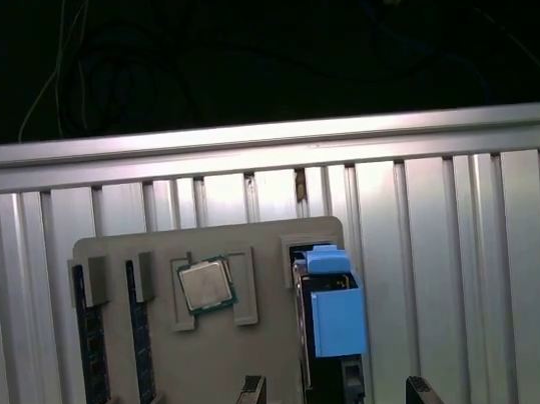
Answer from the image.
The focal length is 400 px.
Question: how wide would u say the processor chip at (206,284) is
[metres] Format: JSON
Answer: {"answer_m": 0.036}

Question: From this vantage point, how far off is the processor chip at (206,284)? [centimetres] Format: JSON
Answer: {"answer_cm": 29.2}

